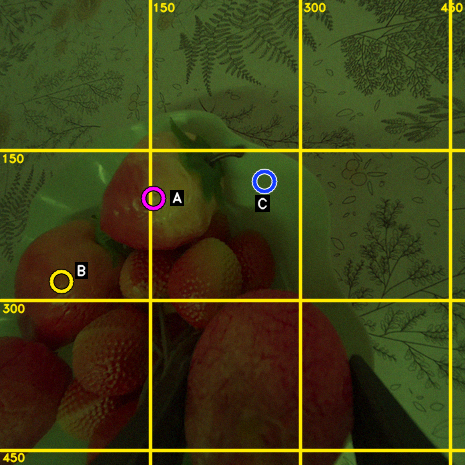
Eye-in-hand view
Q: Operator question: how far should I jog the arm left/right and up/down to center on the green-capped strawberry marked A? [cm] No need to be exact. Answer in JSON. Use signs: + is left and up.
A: {"left_cm": 5, "up_cm": 4}
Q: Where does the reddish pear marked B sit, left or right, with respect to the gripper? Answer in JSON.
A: {"value": "left"}
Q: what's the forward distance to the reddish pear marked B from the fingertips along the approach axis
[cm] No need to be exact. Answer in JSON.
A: {"value_cm": 5}
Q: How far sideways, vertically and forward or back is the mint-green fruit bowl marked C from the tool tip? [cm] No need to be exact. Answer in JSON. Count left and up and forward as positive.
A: {"left_cm": 0, "up_cm": 4, "forward_cm": 7}
